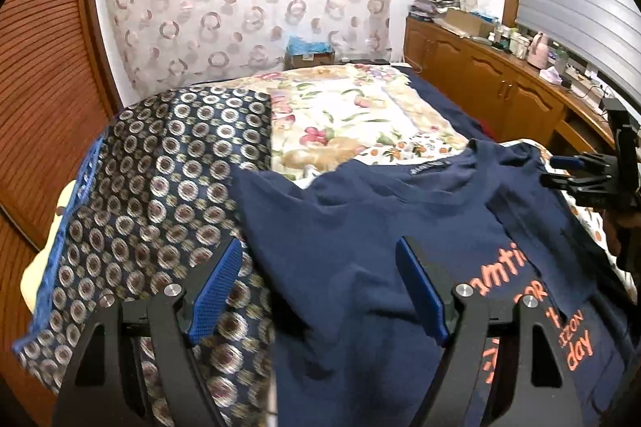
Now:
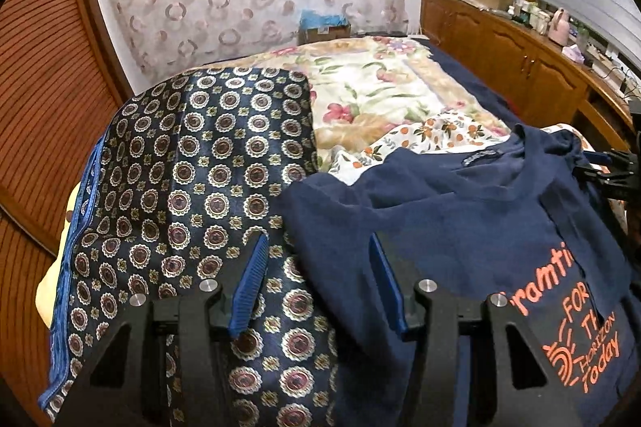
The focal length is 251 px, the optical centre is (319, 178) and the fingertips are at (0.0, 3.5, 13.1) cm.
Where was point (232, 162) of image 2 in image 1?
[202, 159]
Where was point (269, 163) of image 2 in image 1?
[230, 161]
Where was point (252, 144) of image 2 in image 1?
[219, 146]
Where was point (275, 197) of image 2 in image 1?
[233, 186]
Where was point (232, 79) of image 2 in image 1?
[209, 96]
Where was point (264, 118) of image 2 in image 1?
[230, 127]
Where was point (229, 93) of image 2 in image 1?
[205, 107]
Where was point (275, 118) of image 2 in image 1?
[239, 128]
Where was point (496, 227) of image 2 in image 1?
[439, 227]
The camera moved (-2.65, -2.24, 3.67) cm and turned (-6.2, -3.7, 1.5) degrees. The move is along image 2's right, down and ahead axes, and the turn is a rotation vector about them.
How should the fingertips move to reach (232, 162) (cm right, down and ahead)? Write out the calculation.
Match in image 1: (202, 159)
Lens distortion: small
With the camera's turn undone = (202, 159) rotated by (6.2, 3.7, -1.5) degrees = (219, 135)
Parallax in y = 135 - 162 = -27 px
Pixels from centre = 135 - 178 = -43 px
Depth = (focal length * move down - pixels from centre * move ahead) / parallax = (251 * (-2.24) - (-43) * 3.67) / (-27) = (-562.24 - (-157.81)) / (-27) = -404.43 / (-27) = 15.0 cm
Right of the camera: about -5.4 cm
Down from the camera: about -1.0 cm
From the fingertips = (right, down, depth) - fingertips = (-5.4, -1.0, 15.0) - (0.0, 3.5, 13.1) = (-5.4, -4.5, 1.9) cm
Between the fingers? no
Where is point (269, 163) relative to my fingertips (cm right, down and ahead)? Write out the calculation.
Match in image 1: (230, 161)
Lens distortion: small
With the camera's turn undone = (230, 161) rotated by (6.2, 3.7, -1.5) degrees = (246, 136)
Parallax in y = 136 - 163 = -27 px
Pixels from centre = 136 - 178 = -42 px
Depth = (focal length * move down - pixels from centre * move ahead) / parallax = (251 * (-2.24) - (-42) * 3.67) / (-27) = (-562.24 - (-154.14)) / (-27) = -408.1 / (-27) = 15.1 cm
Right of the camera = (x - centre x) * depth / focal length = (269 - 319) * 15.1 / 251 = -3.0 cm
Down from the camera = (y - centre y) * depth / focal length = (163 - 178) * 15.1 / 251 = -0.9 cm
From the fingertips = (right, down, depth) - fingertips = (-3.0, -0.9, 15.1) - (0.0, 3.5, 13.1) = (-3.0, -4.4, 2.0) cm
Between the fingers? no
